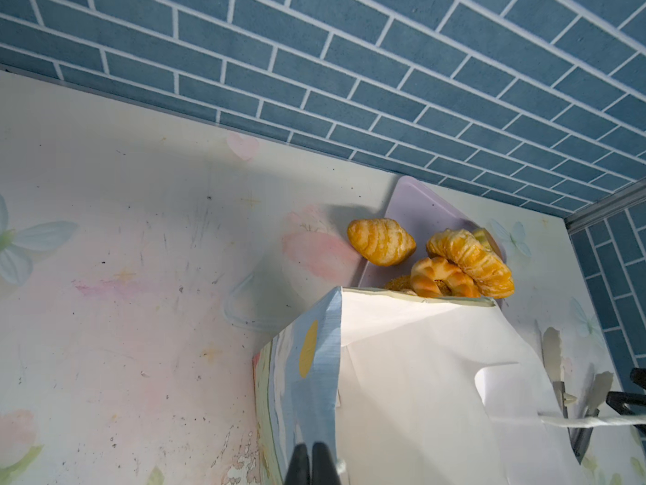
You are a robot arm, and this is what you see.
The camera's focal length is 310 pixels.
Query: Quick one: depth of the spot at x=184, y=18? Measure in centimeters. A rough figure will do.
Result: 39 cm
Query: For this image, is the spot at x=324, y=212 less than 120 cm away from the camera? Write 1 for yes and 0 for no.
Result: 1
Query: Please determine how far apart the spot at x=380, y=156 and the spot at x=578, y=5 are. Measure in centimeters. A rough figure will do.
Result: 30 cm
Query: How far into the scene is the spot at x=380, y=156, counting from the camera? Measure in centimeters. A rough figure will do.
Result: 61 cm
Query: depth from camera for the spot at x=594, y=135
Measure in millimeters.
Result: 602 mm
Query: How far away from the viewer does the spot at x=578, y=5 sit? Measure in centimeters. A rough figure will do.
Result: 41 cm
